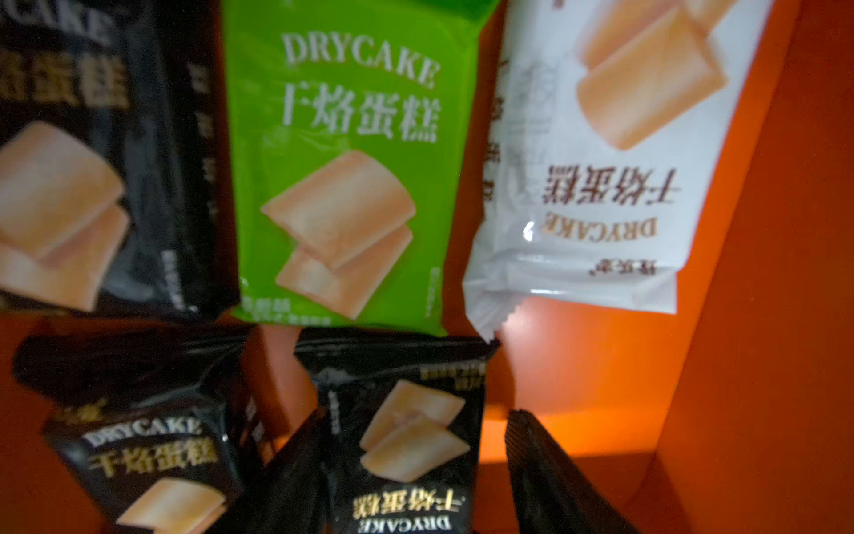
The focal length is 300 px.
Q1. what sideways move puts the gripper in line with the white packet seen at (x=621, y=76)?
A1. 0.035 m right

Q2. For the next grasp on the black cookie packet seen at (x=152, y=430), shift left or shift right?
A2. left

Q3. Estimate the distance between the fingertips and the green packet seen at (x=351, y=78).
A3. 0.092 m

